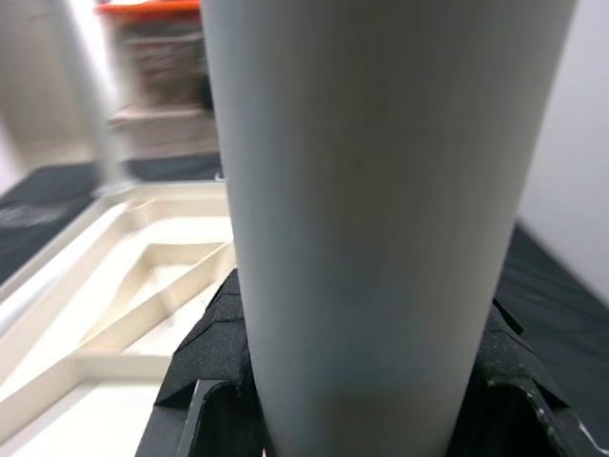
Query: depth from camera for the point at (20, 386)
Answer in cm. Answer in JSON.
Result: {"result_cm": 29.3}
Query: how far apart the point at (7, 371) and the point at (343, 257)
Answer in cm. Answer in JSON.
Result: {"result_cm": 40.1}
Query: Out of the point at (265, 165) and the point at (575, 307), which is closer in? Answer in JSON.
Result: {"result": "point at (265, 165)"}
